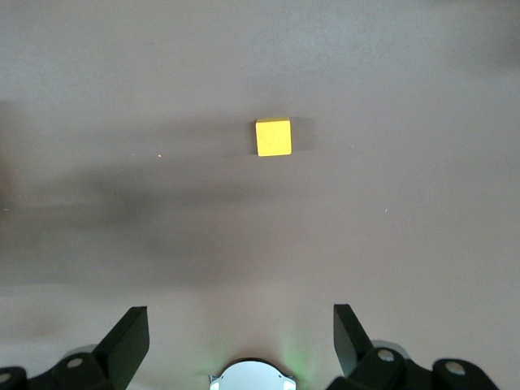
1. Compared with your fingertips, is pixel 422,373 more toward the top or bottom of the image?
Pixel 422,373 is closer to the bottom edge than the fingertips.
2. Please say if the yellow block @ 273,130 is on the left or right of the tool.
Hmm, right.
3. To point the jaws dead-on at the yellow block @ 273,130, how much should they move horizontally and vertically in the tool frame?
It's 3.0 centimeters right and 12.0 centimeters up.
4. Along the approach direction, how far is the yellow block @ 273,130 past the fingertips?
Approx. 30.6 centimeters.
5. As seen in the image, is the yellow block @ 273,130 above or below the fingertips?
In the image, the yellow block @ 273,130 is above the fingertips.
